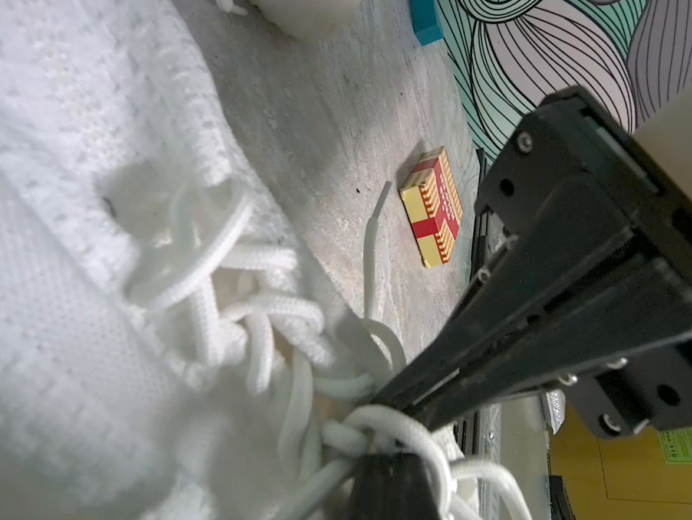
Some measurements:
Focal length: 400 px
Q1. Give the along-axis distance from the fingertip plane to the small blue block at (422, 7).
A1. About 41.7 cm.

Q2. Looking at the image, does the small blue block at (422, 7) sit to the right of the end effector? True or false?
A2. True

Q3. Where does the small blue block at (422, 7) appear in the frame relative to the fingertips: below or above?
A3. Above.

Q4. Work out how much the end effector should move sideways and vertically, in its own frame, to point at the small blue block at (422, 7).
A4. 3.5 cm to the right, then 11.2 cm up.

